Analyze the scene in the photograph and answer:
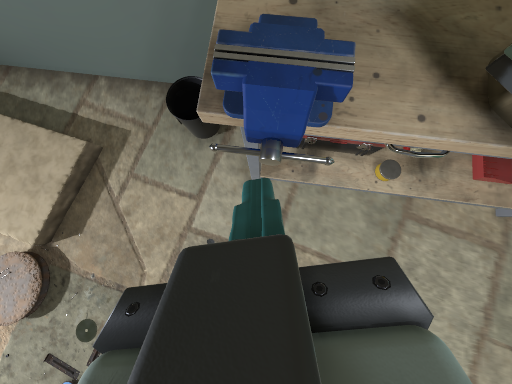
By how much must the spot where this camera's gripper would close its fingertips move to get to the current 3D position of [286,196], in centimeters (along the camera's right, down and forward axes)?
(17.3, 2.4, 106.3)

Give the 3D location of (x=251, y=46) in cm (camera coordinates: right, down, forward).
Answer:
(-0.5, -14.9, 21.6)

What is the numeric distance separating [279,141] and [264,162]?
33 mm

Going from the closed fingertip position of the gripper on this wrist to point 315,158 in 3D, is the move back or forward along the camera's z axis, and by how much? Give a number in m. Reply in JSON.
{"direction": "forward", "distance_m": 0.114}

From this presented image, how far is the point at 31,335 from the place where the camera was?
3.741 feet

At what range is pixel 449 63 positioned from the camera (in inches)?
13.52

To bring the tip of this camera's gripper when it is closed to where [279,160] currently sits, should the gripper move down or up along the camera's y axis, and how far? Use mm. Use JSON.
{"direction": "up", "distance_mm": 42}

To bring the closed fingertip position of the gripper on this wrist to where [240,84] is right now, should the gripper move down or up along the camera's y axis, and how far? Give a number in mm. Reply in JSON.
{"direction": "up", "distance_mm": 116}

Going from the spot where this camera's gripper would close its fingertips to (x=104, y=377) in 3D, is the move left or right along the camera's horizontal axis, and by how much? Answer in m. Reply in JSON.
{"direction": "left", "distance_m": 0.042}

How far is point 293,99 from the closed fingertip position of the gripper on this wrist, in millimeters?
119

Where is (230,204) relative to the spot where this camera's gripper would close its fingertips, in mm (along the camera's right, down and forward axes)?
(-151, 70, 1065)

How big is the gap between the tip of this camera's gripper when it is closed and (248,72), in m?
0.13

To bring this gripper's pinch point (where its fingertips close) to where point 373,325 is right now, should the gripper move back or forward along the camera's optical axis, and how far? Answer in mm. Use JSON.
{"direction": "back", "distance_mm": 104}

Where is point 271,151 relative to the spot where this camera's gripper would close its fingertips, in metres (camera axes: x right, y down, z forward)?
(0.016, -0.053, 0.106)

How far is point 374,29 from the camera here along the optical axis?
0.36 metres

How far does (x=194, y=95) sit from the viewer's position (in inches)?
46.80

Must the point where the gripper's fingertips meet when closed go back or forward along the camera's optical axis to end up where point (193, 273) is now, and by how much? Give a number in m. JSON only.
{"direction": "back", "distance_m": 0.108}

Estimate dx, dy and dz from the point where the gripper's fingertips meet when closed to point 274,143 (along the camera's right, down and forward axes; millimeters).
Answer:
(20, -63, 108)

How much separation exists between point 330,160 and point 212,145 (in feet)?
0.51

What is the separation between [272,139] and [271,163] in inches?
1.23
